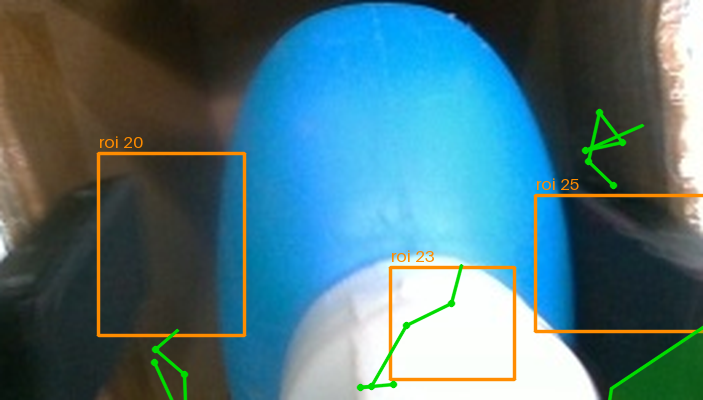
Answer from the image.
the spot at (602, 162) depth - 92 millimeters
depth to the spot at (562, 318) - 87 millimeters
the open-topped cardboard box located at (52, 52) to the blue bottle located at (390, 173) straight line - 66 millimeters
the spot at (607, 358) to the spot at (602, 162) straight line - 29 millimeters
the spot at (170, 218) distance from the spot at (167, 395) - 47 millimeters
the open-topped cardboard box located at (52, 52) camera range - 98 millimeters
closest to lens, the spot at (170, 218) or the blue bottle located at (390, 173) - the blue bottle located at (390, 173)
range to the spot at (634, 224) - 80 millimeters
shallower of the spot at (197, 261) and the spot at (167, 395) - the spot at (167, 395)
